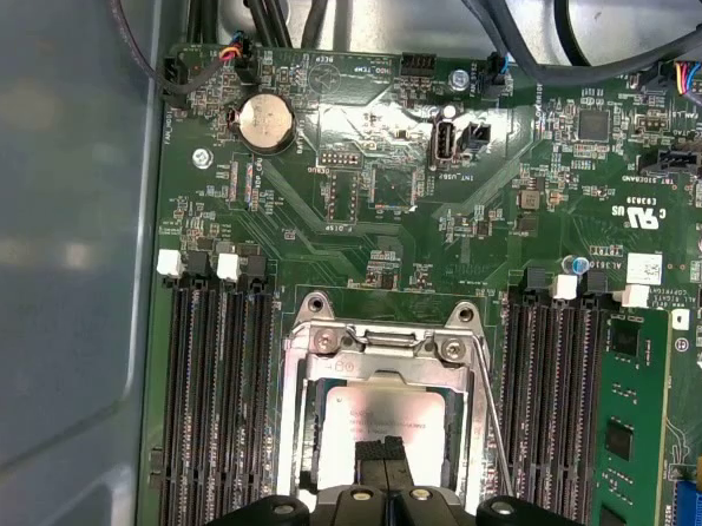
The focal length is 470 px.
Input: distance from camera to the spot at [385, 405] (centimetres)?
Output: 16.6 centimetres
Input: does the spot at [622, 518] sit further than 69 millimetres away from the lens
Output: Yes
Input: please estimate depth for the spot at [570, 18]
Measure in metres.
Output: 0.188 metres
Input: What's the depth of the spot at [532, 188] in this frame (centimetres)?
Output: 17.5 centimetres
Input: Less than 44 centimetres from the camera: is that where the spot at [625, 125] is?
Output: Yes
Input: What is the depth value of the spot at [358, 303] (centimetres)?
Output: 17.5 centimetres
